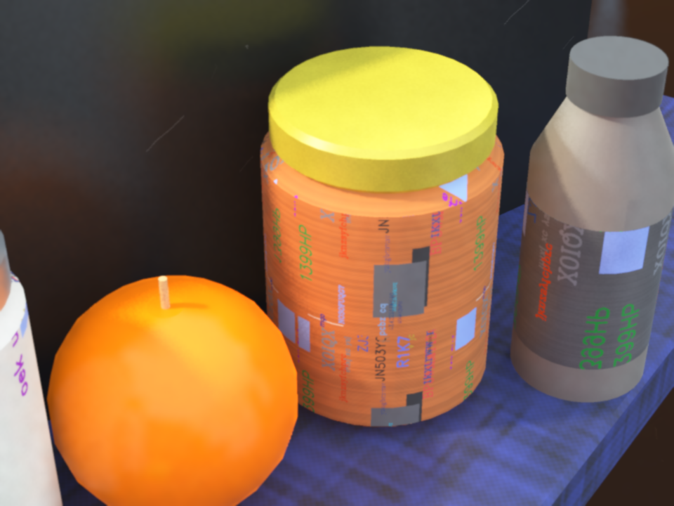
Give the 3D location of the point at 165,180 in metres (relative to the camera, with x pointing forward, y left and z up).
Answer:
(0.416, 0.057, 0.024)

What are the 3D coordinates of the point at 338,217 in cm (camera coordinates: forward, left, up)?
(37.8, 0.0, 1.1)

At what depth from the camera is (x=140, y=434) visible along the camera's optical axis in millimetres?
354

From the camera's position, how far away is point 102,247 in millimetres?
413

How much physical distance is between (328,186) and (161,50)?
0.223ft

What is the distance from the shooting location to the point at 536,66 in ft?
1.66

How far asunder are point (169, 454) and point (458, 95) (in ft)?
0.46

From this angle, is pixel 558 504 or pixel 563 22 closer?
pixel 558 504

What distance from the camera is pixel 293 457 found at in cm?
41.9

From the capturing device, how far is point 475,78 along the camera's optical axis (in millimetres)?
404

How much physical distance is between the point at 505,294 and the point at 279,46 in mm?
140

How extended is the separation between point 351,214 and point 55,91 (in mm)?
95

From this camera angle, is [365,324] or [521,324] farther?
[521,324]

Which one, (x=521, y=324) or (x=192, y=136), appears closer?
(x=192, y=136)

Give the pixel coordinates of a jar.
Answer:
(382, 230)

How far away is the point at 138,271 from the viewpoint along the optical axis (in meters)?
0.43

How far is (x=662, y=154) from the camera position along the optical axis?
0.40 metres

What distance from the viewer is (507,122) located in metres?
0.51
